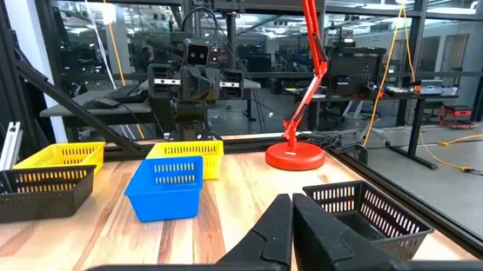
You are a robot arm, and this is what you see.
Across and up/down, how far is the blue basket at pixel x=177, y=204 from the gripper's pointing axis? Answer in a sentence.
The alignment correction needed for the blue basket at pixel x=177, y=204 in the gripper's frame is 15.3 cm left and 17.2 cm down.
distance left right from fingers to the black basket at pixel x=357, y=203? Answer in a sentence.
Laterally, the black basket at pixel x=357, y=203 lies away from the gripper tips by 14.3 cm right.
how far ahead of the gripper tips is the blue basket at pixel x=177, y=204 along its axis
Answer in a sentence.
To be level with the blue basket at pixel x=177, y=204, the gripper must still advance 29.2 cm.
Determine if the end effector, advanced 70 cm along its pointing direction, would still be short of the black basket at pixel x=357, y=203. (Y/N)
N.
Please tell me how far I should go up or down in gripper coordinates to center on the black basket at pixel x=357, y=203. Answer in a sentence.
The up/down offset of the black basket at pixel x=357, y=203 from the tool axis, in the gripper frame, is 18.9 cm down.
